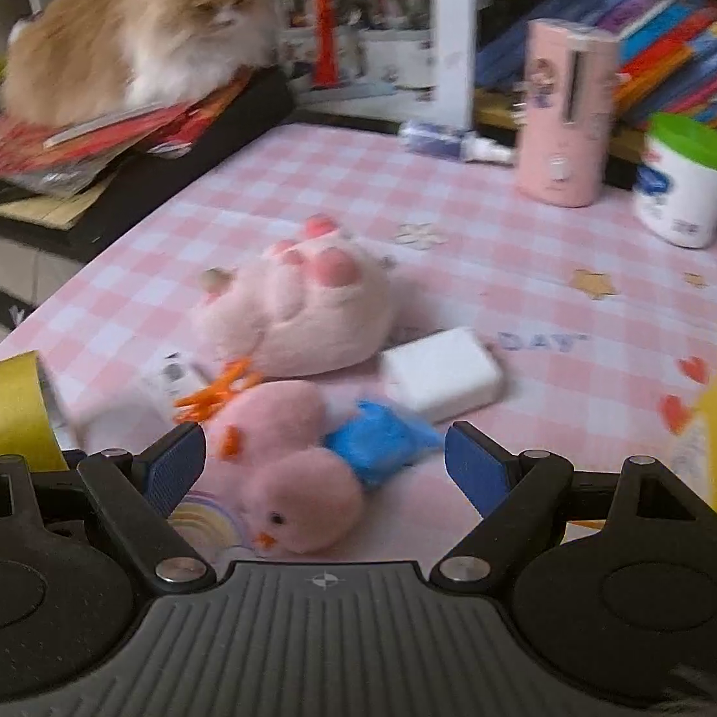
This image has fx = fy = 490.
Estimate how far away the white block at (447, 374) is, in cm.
25.8
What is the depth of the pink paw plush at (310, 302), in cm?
25.4
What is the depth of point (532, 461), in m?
0.091
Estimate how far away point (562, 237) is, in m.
0.363
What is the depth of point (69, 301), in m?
0.347
